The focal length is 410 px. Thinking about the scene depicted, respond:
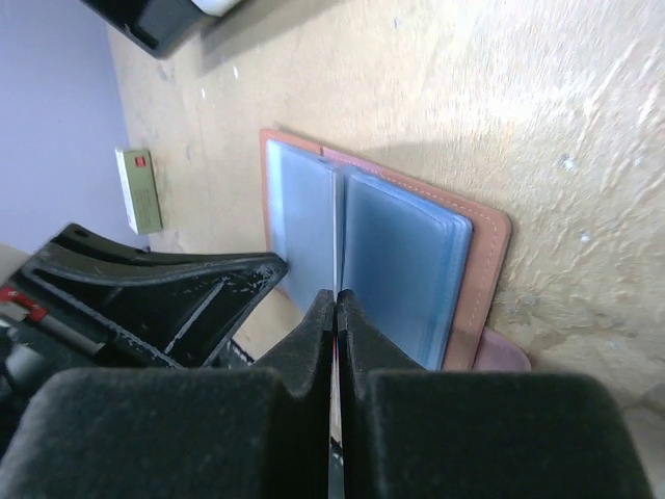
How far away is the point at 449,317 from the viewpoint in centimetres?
14.6

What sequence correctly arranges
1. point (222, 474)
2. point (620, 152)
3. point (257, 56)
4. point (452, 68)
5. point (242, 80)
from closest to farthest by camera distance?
point (222, 474), point (620, 152), point (452, 68), point (257, 56), point (242, 80)

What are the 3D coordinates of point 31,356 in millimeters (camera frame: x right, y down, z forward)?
(-151, 49, 198)

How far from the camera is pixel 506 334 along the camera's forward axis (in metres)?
0.134

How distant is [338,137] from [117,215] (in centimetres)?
63.7

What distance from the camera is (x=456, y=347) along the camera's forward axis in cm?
15.0

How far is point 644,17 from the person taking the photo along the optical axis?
86 millimetres

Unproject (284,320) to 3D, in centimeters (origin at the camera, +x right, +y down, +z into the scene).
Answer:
(-3.9, 4.6, 28.8)

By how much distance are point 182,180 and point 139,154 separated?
14.7 cm

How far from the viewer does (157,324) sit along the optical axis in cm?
21.8

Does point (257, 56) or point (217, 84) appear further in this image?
point (217, 84)

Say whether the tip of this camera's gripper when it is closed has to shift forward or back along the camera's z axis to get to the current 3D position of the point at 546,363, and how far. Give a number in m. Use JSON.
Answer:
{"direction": "back", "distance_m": 0.025}

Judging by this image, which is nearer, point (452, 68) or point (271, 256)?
point (452, 68)

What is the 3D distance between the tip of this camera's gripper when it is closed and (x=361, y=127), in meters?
0.074

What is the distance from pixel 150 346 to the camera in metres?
0.211

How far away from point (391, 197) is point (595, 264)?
2.87 inches

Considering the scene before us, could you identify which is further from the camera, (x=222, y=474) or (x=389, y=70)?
(x=389, y=70)

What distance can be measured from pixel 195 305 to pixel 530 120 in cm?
18.6

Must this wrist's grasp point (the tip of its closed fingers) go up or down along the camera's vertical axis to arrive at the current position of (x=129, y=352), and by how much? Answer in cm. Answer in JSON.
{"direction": "down", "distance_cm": 3.4}

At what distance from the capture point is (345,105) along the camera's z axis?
0.178 m

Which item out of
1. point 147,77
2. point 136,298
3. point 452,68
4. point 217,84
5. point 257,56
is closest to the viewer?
point 452,68

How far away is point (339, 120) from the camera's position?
0.184 m

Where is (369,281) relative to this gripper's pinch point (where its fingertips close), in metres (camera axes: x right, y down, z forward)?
(0.014, -0.004, 0.031)

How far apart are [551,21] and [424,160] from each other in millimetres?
57

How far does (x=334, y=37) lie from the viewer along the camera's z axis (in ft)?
0.569

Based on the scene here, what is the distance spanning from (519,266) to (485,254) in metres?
0.011

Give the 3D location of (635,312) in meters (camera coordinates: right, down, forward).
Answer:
(0.074, 0.014, 0.100)
